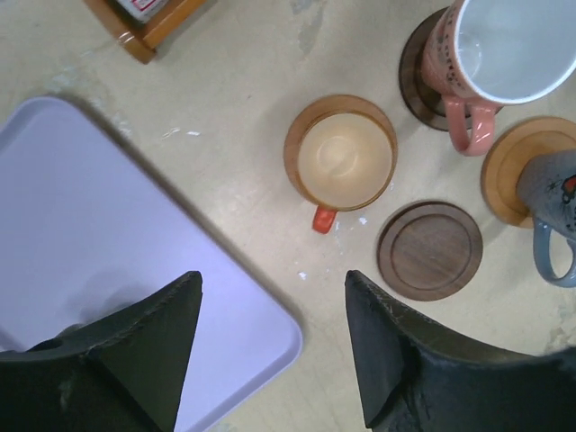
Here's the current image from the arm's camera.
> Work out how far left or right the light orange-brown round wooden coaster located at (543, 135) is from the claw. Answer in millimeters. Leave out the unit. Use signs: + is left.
-206
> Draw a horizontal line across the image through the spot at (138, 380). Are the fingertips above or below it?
above
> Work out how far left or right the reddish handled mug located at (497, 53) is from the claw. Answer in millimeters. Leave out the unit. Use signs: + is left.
-149
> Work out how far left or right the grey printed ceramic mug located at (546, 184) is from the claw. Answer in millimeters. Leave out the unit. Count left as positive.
-184
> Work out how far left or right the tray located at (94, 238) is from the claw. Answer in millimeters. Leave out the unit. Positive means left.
163
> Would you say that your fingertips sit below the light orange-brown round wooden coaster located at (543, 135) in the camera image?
yes
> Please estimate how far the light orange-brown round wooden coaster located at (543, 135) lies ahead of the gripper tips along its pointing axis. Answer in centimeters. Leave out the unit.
14.9
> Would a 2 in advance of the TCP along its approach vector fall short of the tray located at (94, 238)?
yes
